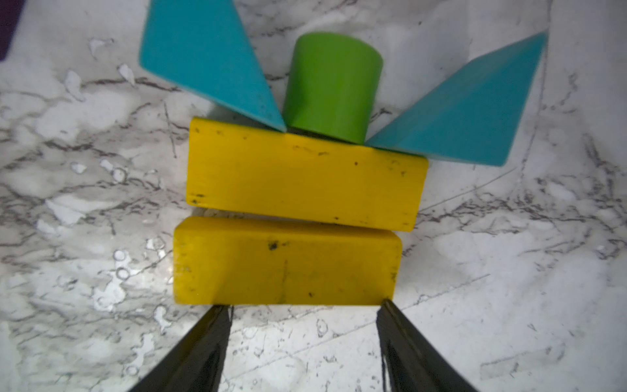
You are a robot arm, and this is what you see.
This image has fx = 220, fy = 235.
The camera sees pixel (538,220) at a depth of 12 centimeters.
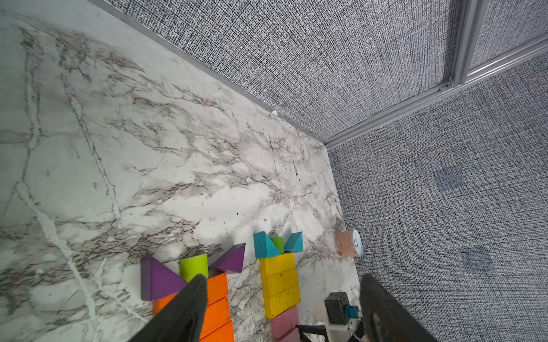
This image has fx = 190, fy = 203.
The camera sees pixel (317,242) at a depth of 52 centimeters.
